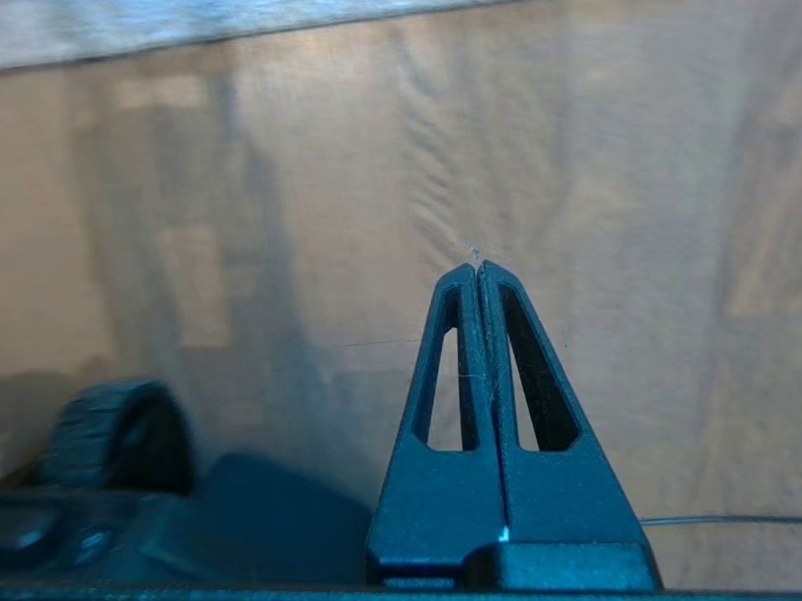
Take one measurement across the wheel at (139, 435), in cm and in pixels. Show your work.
Real size ≈ 12.8 cm
Edge pixels: (53, 431), (188, 438)
Size in the image = √((188 - 53)² + (438 - 431)²) = 135 px
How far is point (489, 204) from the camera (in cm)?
43.6
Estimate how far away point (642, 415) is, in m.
0.512
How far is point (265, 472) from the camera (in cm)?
55.0
